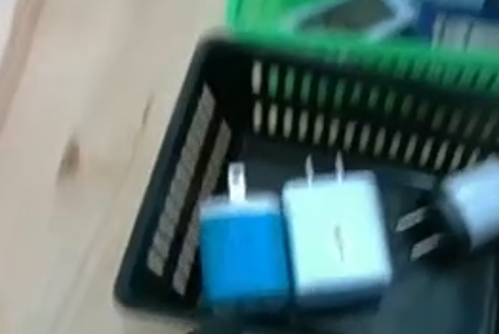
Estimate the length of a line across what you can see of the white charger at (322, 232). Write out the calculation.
Actual size: about 3.9 cm
Endpoints: (288, 237), (386, 223)
Size in the image = sqrt((386 - 288)^2 + (237 - 223)^2) = 99 px
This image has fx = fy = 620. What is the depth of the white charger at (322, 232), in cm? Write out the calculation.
Distance from the camera = focal length * actual size / size in the image = 620 * 3.9 / 99 = 24.4 cm
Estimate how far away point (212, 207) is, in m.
0.234
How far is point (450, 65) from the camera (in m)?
0.247
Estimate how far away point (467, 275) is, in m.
0.263
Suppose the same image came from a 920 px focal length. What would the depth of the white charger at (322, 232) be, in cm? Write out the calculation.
Distance from the camera = focal length * actual size / size in the image = 920 * 3.9 / 99 = 36.2 cm
